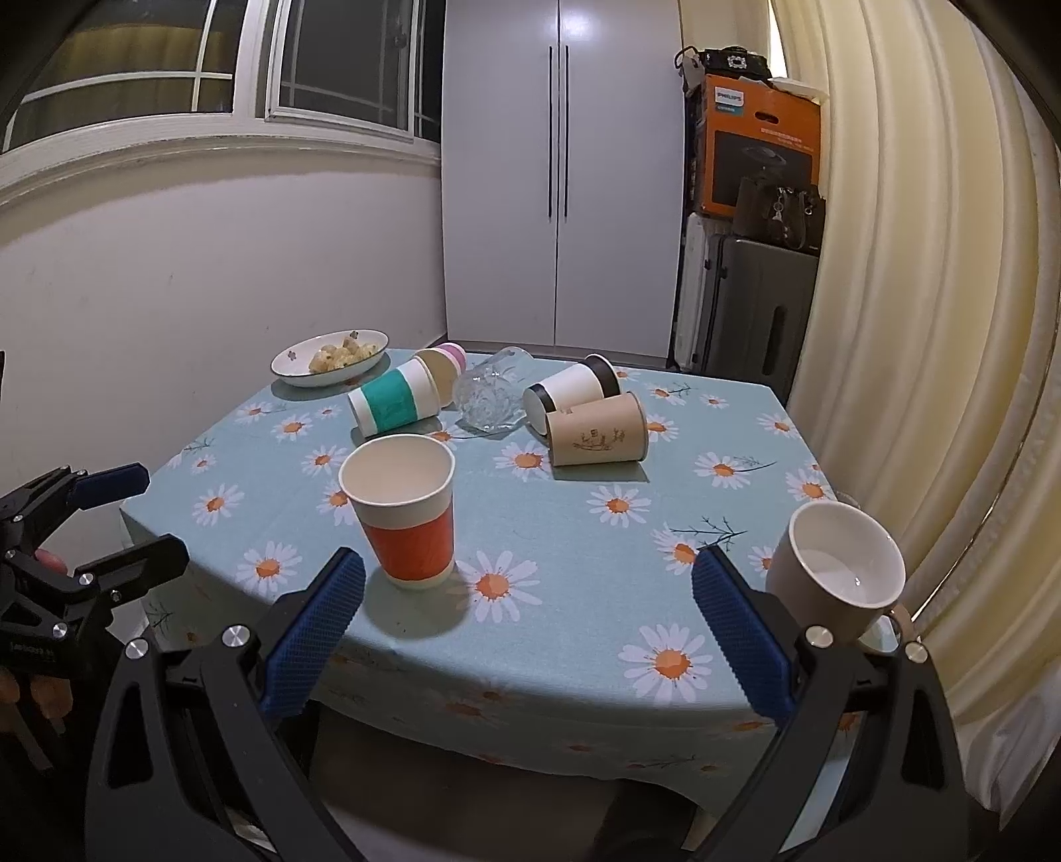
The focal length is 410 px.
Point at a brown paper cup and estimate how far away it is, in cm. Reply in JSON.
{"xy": [597, 431], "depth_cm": 36.2}
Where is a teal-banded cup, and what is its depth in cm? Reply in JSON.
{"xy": [395, 400], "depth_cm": 42.0}
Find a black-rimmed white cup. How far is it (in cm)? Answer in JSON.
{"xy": [572, 390], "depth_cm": 42.1}
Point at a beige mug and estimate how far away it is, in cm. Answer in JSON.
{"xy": [837, 574], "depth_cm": 23.3}
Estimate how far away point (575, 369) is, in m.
0.44
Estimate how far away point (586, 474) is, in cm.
38.5
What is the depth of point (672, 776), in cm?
26.7
